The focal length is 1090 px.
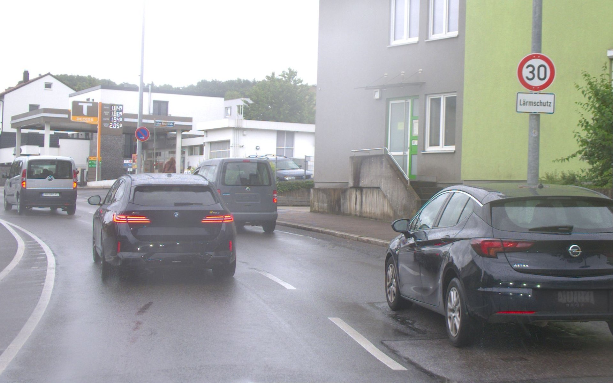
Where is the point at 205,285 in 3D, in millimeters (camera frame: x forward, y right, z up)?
(14666, -1324, -1298)

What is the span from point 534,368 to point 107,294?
276 inches

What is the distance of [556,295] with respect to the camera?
28.8 ft

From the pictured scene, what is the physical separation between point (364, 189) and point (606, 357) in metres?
24.0

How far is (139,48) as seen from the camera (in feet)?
146

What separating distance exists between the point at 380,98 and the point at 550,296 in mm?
25299

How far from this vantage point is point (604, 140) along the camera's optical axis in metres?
20.6

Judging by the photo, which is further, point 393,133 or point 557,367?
point 393,133

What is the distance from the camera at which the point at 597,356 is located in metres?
8.75

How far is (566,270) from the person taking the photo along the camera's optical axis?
8.88 meters

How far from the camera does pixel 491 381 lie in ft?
28.6

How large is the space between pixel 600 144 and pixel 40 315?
40.6 ft

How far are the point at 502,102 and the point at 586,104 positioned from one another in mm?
2585

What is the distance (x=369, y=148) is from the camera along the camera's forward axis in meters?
34.2

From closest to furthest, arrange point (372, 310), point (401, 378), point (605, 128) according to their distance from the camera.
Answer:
1. point (401, 378)
2. point (372, 310)
3. point (605, 128)

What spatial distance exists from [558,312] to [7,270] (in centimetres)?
1049

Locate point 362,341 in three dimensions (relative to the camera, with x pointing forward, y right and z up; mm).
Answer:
(10211, 544, -1424)

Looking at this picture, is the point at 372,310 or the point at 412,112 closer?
the point at 372,310

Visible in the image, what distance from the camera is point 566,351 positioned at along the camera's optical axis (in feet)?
29.0

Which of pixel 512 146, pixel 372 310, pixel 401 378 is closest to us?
pixel 401 378

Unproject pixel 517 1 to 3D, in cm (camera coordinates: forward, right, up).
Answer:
(2530, 493, 428)

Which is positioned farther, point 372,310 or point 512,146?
point 512,146

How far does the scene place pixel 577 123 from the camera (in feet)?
77.8
